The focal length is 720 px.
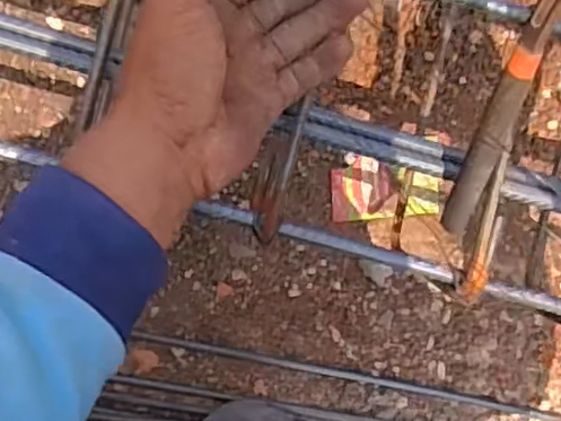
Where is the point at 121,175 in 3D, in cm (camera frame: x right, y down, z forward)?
(-6.6, -1.5, 29.8)

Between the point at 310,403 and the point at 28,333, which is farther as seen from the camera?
the point at 310,403

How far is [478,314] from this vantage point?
0.629m

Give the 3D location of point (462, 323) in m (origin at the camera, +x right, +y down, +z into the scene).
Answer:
(0.156, 0.096, 0.628)

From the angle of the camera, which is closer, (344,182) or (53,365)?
(53,365)

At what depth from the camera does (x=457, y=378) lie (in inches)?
24.83

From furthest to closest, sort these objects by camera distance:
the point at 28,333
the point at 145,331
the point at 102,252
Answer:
the point at 145,331 → the point at 102,252 → the point at 28,333

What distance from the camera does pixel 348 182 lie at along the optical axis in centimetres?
59.9

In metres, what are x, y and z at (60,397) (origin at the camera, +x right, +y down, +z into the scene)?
(-0.080, 0.067, 0.266)

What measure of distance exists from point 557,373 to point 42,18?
525mm

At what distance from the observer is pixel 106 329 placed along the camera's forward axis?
0.281 m

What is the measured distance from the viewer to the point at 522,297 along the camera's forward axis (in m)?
0.431

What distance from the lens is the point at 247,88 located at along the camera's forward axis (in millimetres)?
352

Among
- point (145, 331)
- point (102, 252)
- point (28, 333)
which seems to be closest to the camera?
point (28, 333)

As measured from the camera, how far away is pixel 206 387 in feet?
1.941

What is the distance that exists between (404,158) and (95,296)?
8.20 inches

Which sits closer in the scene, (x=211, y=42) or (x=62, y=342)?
(x=62, y=342)

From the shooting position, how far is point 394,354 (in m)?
0.617

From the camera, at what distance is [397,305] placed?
615 mm

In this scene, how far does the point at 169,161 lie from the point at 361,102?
312mm

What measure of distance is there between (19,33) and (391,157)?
21.8 cm

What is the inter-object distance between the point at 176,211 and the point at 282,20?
0.122 m

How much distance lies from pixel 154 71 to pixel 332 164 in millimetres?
314
